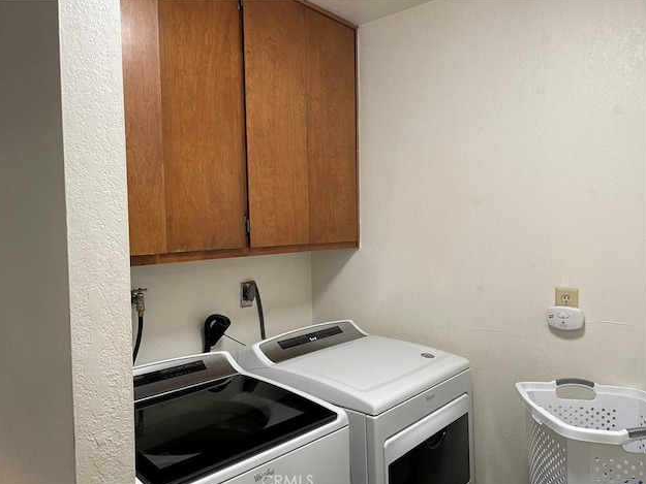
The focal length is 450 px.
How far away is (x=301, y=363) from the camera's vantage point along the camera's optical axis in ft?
5.37

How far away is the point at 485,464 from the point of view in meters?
1.80

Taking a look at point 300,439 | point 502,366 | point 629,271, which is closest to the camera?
point 300,439

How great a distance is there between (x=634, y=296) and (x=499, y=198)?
0.54m

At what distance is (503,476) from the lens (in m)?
1.75

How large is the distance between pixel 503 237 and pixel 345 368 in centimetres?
77

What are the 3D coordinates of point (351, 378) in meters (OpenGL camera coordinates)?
(0.09, -0.44, -1.48)

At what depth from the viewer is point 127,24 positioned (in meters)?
1.24

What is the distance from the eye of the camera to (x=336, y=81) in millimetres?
1958

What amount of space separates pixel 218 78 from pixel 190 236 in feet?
1.74

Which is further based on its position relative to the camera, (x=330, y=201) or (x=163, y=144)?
(x=330, y=201)

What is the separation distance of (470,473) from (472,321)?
58 cm

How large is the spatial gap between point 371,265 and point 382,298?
6.3 inches

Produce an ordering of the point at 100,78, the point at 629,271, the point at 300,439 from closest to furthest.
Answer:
1. the point at 100,78
2. the point at 300,439
3. the point at 629,271

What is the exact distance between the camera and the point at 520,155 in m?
1.66

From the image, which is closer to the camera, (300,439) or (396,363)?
(300,439)

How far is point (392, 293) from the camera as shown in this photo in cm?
204

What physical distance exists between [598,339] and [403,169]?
97 cm

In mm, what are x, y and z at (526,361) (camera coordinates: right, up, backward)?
(756, -445, -1687)

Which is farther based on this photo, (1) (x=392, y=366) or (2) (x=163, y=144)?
(1) (x=392, y=366)

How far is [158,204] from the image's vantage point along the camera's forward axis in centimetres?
131

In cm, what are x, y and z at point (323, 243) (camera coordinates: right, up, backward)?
(0, 0, -192)

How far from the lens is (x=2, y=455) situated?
865 millimetres
